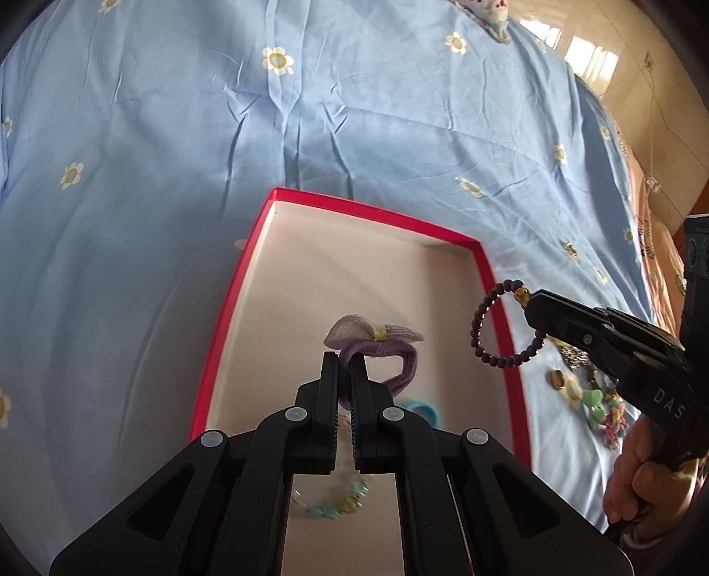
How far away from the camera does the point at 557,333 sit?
10.6cm

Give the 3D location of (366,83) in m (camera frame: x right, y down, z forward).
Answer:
(0.036, -0.303, 0.315)

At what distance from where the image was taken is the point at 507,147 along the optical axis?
1.272ft

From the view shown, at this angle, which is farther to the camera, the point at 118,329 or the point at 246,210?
the point at 246,210

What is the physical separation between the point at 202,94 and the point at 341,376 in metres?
0.367

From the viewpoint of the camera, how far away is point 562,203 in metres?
0.422

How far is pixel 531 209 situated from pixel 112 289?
22.73 inches

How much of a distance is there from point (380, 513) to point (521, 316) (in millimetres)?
232

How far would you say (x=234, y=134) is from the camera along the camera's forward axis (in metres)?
0.283

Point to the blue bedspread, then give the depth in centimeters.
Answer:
[354, 132], 33.4 centimeters

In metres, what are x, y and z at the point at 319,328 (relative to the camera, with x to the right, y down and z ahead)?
(-0.016, 0.025, 0.187)

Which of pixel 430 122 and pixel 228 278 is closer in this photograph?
pixel 228 278

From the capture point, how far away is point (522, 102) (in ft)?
1.184

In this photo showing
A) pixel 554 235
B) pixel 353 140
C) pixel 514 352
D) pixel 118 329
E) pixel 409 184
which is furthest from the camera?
pixel 554 235

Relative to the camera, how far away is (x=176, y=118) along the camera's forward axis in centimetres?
25.0

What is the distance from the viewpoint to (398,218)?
24.4cm

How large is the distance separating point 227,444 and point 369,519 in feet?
0.378

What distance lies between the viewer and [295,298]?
7.73 inches
